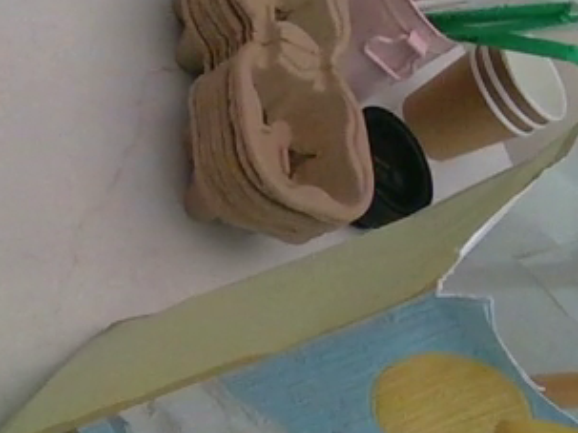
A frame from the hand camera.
Input: depth of point (216, 107)
Output: approximately 0.415 m
Input: depth of the black round lid at (403, 166)
Output: approximately 0.595 m
Input: depth of point (0, 226)
Output: approximately 0.361 m
